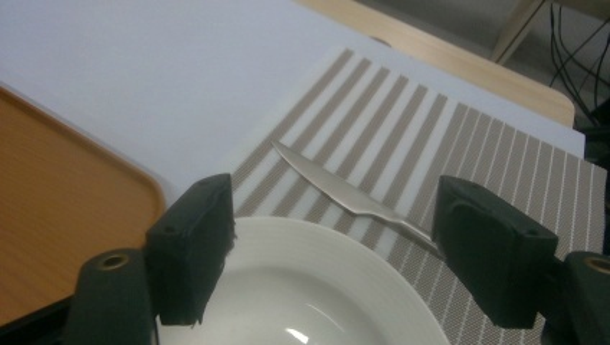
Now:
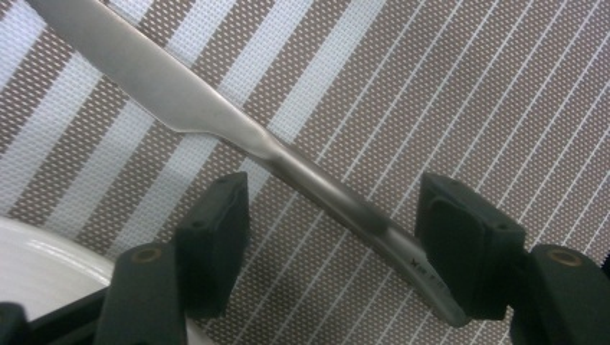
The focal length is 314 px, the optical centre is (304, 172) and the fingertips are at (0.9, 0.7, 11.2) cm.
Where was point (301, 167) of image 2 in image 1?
[412, 228]
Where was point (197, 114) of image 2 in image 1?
[363, 206]
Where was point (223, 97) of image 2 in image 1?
[373, 198]
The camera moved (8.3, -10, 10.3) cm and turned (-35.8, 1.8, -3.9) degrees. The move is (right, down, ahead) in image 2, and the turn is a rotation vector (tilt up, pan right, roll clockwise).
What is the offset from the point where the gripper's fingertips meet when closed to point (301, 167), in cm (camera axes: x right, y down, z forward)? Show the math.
Match in image 1: (412, 228)
Lens distortion: small
Without the rotation = (412, 228) rotated by (35.8, -1.8, 3.9) degrees = (412, 30)
Shift in y = 30 - 167 = -137 px
Pixels from centre = 30 - 172 = -142 px
Depth = (focal length · move down - pixels from centre · move ahead) / shift = (314 · (-10) - (-142) · 10.3) / (-137) = (-3140 - (-1462.6)) / (-137) = -1677.4 / (-137) = 12.2 cm
Right of the camera = (x - centre x) · depth / focal length = (301 - 304) · 12.2 / 314 = -0.1 cm
Down from the camera = (y - centre y) · depth / focal length = (167 - 172) · 12.2 / 314 = -0.2 cm
Offset = (right, down, depth) - fingertips = (-0.1, -0.2, 12.2) - (0.9, 0.7, 11.2) = (-1.0, -0.9, 1.0) cm
Between the fingers? maybe
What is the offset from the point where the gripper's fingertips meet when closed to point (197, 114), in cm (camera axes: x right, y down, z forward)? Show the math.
Match in image 1: (363, 206)
Lens distortion: small
Without the rotation = (363, 206) rotated by (35.8, -1.8, 3.9) degrees = (365, -1)
Shift in x = 365 - 197 = 168 px
Pixels from centre = 365 - 304 = 61 px
Depth = (focal length · move right - pixels from centre · move ahead) / shift = (314 · 8.3 - 61 · 10.3) / 168 = (2606.2 - 628.3) / 168 = 1977.9 / 168 = 11.8 cm
Right of the camera = (x - centre x) · depth / focal length = (197 - 304) · 11.8 / 314 = -4.0 cm
Down from the camera = (y - centre y) · depth / focal length = (114 - 172) · 11.8 / 314 = -2.2 cm
Offset = (right, down, depth) - fingertips = (-4.0, -2.2, 11.8) - (0.9, 0.7, 11.2) = (-4.9, -2.9, 0.6) cm
Between the fingers? no
